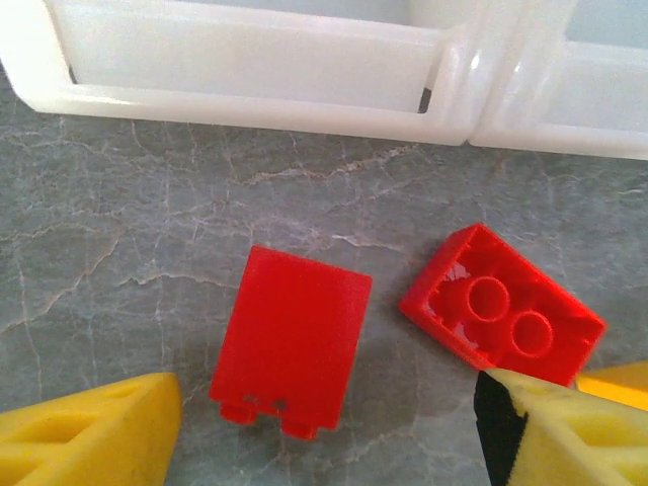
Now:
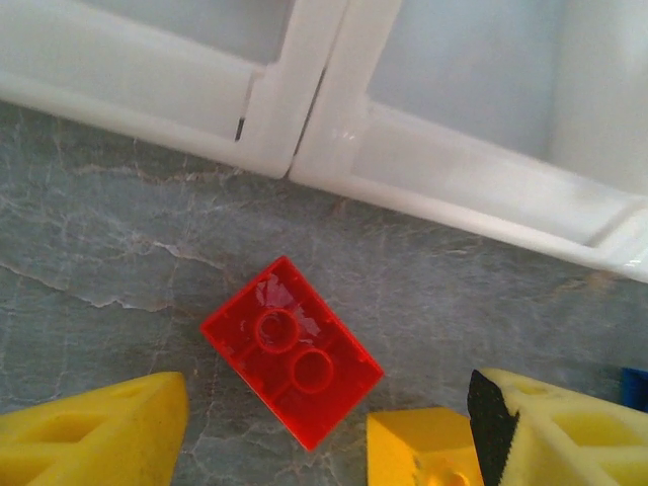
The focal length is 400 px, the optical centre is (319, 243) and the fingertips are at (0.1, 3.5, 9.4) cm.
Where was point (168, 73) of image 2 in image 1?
[355, 58]
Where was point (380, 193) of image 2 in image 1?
[571, 138]
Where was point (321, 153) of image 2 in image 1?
[511, 106]
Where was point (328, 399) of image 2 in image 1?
[553, 360]
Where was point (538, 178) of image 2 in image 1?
out of view
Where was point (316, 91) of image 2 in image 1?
[509, 43]
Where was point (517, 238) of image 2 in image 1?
out of view
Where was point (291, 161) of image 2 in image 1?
[478, 122]
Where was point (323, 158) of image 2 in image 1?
[514, 111]
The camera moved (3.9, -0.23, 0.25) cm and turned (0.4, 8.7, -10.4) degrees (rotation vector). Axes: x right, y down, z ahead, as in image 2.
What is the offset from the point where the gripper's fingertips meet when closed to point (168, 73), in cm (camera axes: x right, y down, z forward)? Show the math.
Same point in image 1: (355, 58)
Lens distortion: small
Corrected for the turn = (355, 58) rotated by (-0.4, -8.7, 10.4) degrees = (327, 67)
Disparity in x = 327 - 168 = 159 px
Pixels from centre = 327 - 319 = 8 px
Depth = (focal length * move right - pixels from centre * move ahead) / disparity = (400 * 3.9 - 8 * 0.25) / 159 = (1560 - 2) / 159 = 1558 / 159 = 9.8 cm
Right of the camera = (x - centre x) * depth / focal length = (168 - 319) * 9.8 / 400 = -3.7 cm
Down from the camera = (y - centre y) * depth / focal length = (73 - 243) * 9.8 / 400 = -4.2 cm
Offset = (right, down, depth) - fingertips = (-3.7, -4.2, 9.8) - (0.1, 3.5, 9.4) = (-3.8, -7.7, 0.4) cm
Between the fingers? no
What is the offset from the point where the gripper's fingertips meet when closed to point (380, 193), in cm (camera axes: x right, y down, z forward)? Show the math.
Same point in image 1: (571, 138)
Lens distortion: small
Corrected for the turn = (571, 138) rotated by (-0.4, -8.7, 10.4) degrees = (506, 187)
Disparity in x = 506 - 380 = 126 px
Pixels from centre = 506 - 319 = 187 px
Depth = (focal length * move right - pixels from centre * move ahead) / disparity = (400 * 3.9 - 187 * 0.25) / 126 = (1560 - 46.75) / 126 = 1513.25 / 126 = 12.0 cm
Right of the camera = (x - centre x) * depth / focal length = (380 - 319) * 12.0 / 400 = 1.8 cm
Down from the camera = (y - centre y) * depth / focal length = (193 - 243) * 12.0 / 400 = -1.5 cm
Offset = (right, down, depth) - fingertips = (1.8, -1.5, 12.0) - (0.1, 3.5, 9.4) = (1.7, -5.0, 2.6) cm
Between the fingers? no
